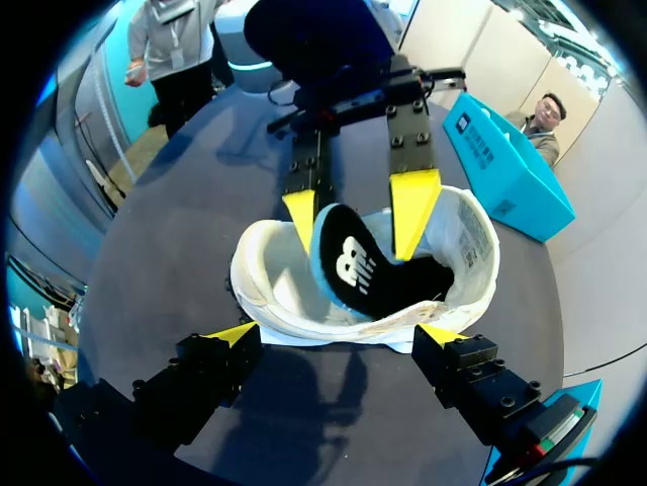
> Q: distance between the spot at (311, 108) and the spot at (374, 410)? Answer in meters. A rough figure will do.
0.27 m.
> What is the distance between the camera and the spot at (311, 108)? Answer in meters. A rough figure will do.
0.12 m.
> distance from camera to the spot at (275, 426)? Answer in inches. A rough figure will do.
6 in.
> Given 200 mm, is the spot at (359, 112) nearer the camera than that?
Yep.
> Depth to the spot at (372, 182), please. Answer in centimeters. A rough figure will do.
32 cm.
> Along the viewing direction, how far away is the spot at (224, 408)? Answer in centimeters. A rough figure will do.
14 cm.
